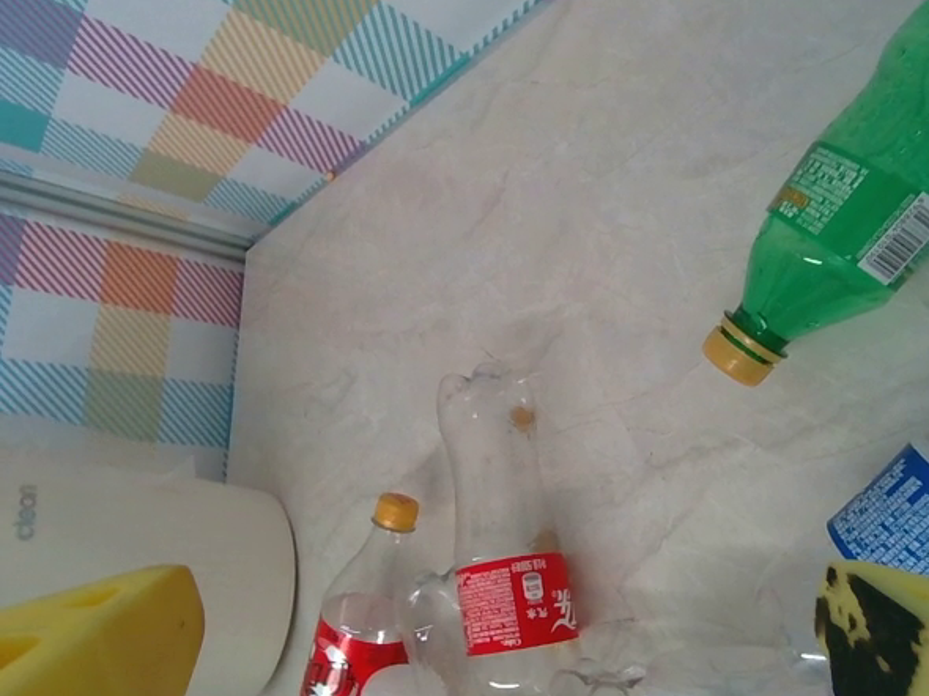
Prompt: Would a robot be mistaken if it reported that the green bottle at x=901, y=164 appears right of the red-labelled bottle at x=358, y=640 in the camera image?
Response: no

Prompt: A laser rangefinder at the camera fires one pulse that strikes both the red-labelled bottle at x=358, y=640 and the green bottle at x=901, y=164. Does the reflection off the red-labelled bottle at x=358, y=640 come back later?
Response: yes

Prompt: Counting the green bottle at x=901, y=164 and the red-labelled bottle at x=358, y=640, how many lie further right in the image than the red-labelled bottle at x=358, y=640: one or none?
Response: one

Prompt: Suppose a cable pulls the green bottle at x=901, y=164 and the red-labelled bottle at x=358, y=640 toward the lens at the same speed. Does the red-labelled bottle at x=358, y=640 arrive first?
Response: no

